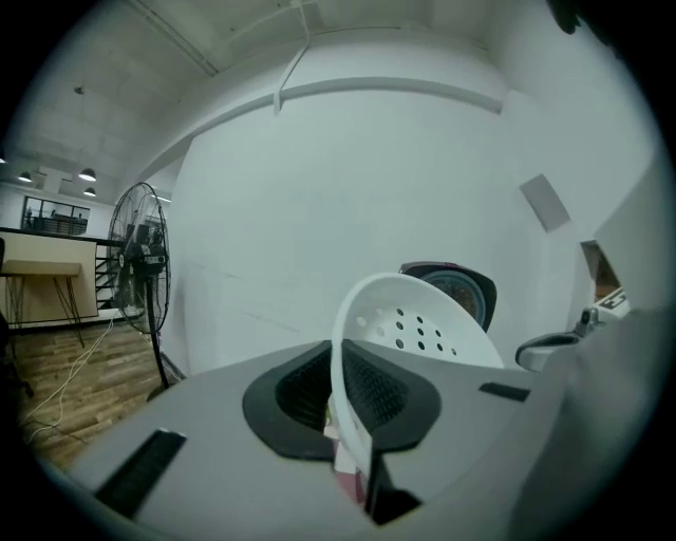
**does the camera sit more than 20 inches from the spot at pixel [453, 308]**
no

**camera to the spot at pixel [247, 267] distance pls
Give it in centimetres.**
It's 67.7 centimetres away.

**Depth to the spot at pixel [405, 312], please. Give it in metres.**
0.180 metres or so.

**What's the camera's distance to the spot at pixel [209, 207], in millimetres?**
773 millimetres from the camera.

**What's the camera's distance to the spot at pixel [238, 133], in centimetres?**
That's 76.4 centimetres.

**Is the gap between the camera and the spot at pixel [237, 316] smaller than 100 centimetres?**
yes

